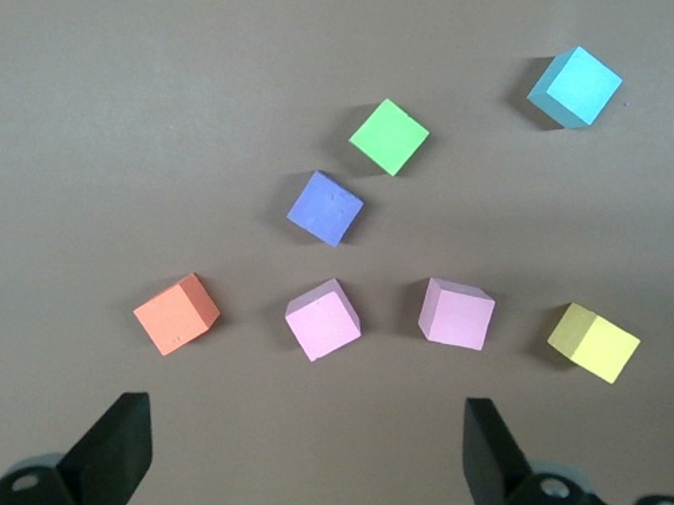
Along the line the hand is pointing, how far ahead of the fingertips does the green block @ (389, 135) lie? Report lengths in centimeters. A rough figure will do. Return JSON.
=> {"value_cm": 41}
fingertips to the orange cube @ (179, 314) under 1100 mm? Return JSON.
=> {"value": true}
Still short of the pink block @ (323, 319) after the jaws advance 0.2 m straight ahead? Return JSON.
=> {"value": true}
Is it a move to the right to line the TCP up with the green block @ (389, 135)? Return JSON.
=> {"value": true}
